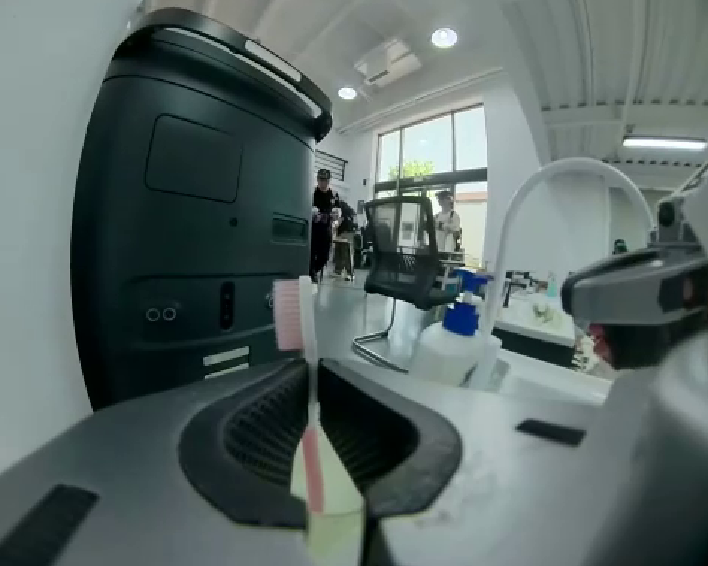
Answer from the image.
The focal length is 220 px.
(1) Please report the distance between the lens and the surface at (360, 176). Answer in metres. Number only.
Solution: 6.47
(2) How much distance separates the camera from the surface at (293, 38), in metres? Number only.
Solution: 3.40
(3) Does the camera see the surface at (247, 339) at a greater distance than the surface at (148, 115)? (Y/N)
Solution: Y
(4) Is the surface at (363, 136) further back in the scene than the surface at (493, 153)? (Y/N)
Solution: Y
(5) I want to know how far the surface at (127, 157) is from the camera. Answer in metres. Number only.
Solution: 0.18
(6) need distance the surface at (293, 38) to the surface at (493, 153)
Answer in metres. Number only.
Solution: 5.50
